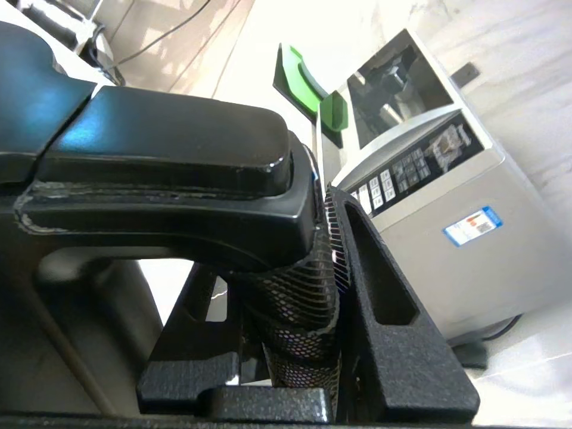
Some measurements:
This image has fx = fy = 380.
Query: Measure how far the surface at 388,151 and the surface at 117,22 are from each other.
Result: Somewhere around 138 centimeters.
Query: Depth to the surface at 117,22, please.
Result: It's roughly 148 centimeters from the lens.
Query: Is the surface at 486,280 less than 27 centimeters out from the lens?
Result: no
